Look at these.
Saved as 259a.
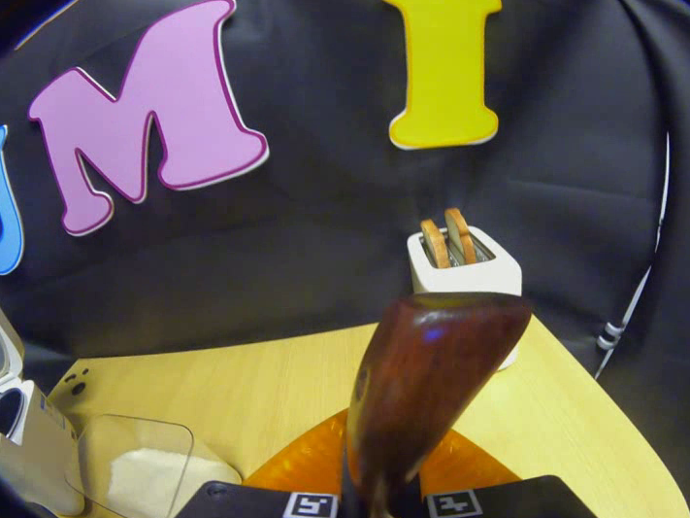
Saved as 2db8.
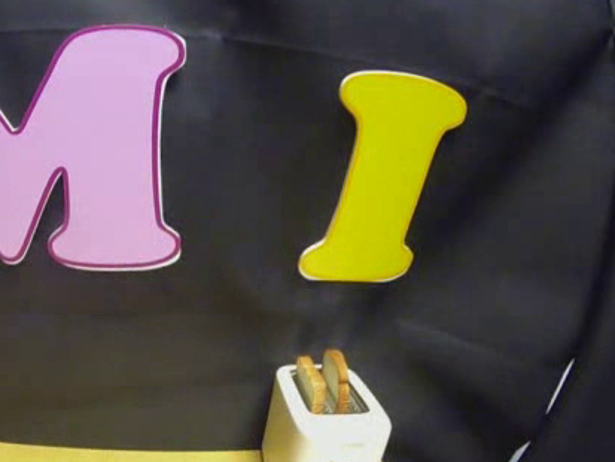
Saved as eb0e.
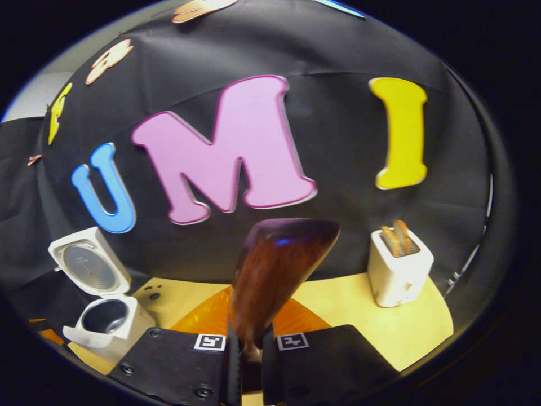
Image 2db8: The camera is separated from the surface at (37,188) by 43.7cm.
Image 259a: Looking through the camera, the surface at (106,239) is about 38.8cm away.
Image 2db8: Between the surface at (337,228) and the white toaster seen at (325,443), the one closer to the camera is the white toaster seen at (325,443).
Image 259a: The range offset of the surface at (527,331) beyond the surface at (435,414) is 35.2cm.
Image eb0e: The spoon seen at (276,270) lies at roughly 5.6cm from the camera.
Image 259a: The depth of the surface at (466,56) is 29.6cm.
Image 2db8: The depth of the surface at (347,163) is 55.4cm.
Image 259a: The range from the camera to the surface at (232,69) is 28.9cm.
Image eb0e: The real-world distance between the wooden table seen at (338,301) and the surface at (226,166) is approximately 49.7cm.
